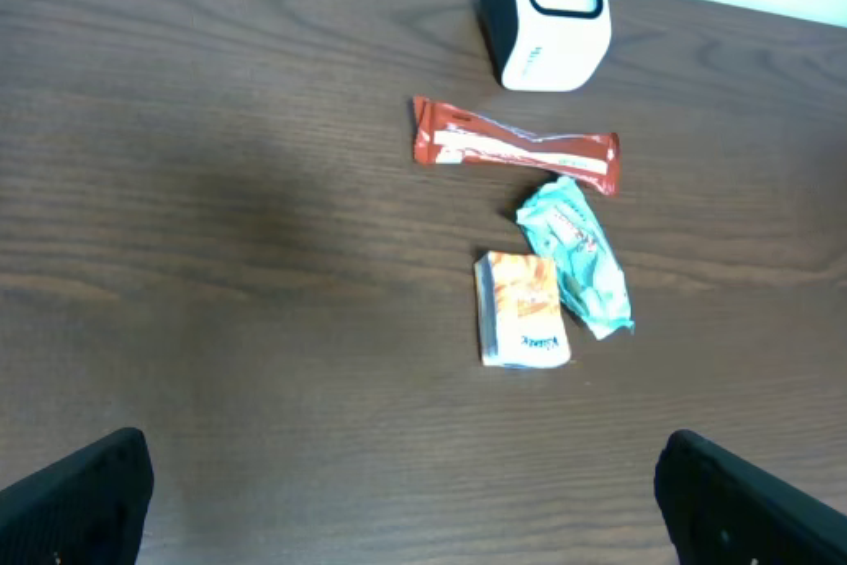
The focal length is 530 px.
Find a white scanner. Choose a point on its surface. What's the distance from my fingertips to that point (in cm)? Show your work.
Where the fingertips would meet: pixel (399, 459), depth ≈ 9.5 cm
White scanner: pixel (543, 10), depth ≈ 40.3 cm
Forward = object depth − fingertip depth = 40.3 − 9.5 = 30.8 cm
Right of the fingertips ≈ 10.6 cm
Down from the fingertips ≈ -23.2 cm
Straight-line distance = √(forward² + right² + down²) = √(30.8² + 10.6² + (-23.2)²) = 40.0 cm
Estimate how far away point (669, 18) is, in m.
0.559
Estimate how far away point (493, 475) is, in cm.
32.7
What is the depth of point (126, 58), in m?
0.361
